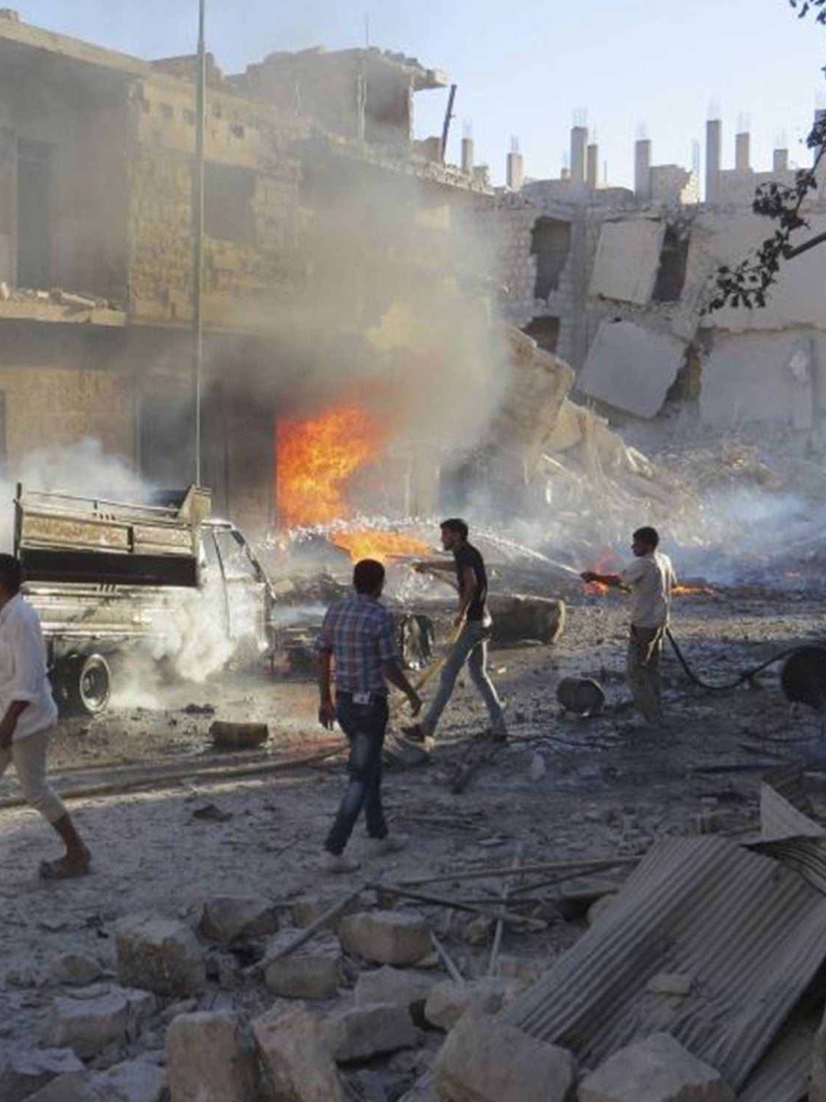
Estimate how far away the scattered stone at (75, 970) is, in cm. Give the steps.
Endpoints: (48, 970), (103, 970)
Real size ≈ 22.9 cm
Size in pixels = 103 - 48 = 55 px
Focal length ≈ 1430 px
Depth = focal length × real size / size in pixels = 1430 × 22.9 / 55 = 595.4 cm
